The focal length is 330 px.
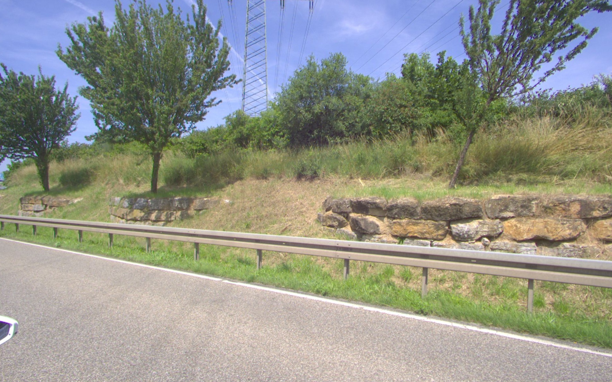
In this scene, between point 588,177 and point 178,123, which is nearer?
point 588,177

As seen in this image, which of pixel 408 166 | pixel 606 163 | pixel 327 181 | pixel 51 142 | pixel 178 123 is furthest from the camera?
pixel 51 142

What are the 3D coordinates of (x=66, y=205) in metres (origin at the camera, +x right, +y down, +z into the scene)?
(-13.51, 0.77, 18.61)

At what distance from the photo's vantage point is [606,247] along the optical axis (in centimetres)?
573

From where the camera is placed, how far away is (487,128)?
10.9 m

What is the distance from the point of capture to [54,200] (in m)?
18.7

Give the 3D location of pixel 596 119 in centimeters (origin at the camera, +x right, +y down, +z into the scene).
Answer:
(757, -179, 849)

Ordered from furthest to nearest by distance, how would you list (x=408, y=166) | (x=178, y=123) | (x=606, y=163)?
(x=178, y=123) > (x=408, y=166) > (x=606, y=163)

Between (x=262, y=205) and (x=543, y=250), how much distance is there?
310 inches

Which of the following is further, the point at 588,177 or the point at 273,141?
the point at 273,141

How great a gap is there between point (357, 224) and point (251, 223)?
3.98 metres

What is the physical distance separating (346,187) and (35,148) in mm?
18697

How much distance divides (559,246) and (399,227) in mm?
2860

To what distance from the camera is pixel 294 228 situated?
939cm

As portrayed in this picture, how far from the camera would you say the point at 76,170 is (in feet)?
72.9

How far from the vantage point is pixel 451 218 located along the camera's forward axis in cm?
656

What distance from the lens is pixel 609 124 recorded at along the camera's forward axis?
29.7 feet

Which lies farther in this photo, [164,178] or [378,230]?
[164,178]

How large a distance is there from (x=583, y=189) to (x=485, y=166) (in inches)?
87.4

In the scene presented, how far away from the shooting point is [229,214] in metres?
11.5

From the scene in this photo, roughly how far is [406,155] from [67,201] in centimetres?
1874

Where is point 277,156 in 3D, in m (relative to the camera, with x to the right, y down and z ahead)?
(-1.24, -1.45, 14.14)

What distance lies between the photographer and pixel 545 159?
326 inches
